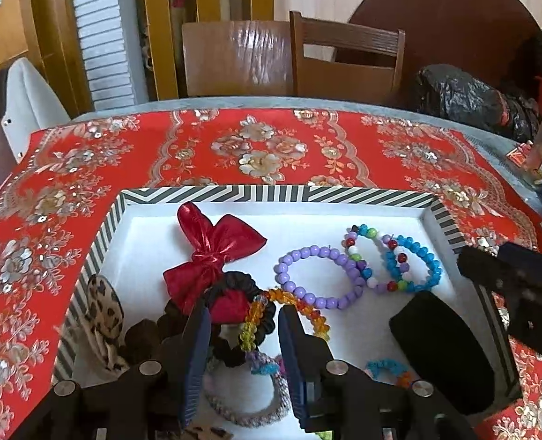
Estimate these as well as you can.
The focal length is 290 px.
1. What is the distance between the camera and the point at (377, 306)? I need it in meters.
0.220 m
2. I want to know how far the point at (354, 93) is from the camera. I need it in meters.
0.852 m
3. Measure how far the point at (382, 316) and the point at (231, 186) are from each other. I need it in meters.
0.175 m
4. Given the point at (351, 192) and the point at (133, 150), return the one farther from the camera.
the point at (133, 150)
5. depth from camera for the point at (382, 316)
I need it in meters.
0.214 m
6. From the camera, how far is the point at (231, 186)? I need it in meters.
0.263 m
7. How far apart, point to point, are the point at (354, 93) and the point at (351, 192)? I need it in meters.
0.722 m
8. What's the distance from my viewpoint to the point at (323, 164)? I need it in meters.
0.371 m
